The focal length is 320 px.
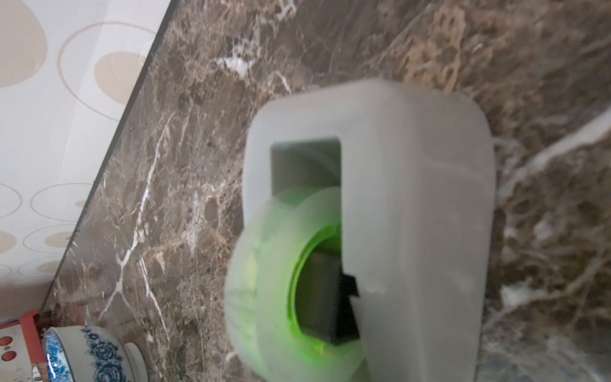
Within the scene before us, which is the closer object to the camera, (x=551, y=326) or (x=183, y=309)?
(x=551, y=326)

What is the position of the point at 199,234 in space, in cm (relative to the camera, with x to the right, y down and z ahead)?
(-6.7, 2.7, 20.6)

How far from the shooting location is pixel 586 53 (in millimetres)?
77

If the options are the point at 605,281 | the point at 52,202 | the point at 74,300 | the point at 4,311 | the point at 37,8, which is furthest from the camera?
the point at 4,311

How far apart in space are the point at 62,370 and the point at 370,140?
0.383 metres

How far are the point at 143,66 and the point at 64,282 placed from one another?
1.177 feet

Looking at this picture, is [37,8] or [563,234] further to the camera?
[37,8]

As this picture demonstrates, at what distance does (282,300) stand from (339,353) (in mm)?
23

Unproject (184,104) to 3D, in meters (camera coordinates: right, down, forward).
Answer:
(-0.074, -0.048, 0.206)

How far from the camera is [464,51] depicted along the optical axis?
96mm

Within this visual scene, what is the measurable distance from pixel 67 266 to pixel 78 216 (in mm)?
64

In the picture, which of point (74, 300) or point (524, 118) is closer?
point (524, 118)

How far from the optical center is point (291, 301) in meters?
0.071

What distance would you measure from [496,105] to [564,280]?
48 mm

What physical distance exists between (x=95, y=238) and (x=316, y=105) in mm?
364

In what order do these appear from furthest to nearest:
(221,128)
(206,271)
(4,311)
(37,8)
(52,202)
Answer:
1. (4,311)
2. (52,202)
3. (37,8)
4. (206,271)
5. (221,128)

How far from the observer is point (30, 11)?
0.225 m

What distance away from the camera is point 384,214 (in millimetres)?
61

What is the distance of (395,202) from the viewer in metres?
0.060

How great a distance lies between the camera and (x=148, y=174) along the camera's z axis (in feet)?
0.818

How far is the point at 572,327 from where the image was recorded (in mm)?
80

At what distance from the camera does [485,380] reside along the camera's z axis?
0.311 ft

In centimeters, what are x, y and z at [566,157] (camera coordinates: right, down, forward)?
(6.7, -0.8, 8.0)
